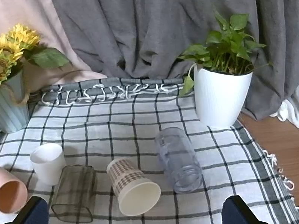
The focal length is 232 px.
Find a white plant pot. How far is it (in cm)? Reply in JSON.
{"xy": [221, 96], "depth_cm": 47.6}
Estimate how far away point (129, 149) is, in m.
0.505
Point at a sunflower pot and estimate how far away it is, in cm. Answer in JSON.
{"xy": [9, 105], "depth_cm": 52.4}
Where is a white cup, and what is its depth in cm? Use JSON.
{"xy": [47, 162], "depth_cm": 39.3}
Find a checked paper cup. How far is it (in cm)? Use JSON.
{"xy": [133, 186], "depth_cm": 34.5}
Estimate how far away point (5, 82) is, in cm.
47.3
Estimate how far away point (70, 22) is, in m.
0.596
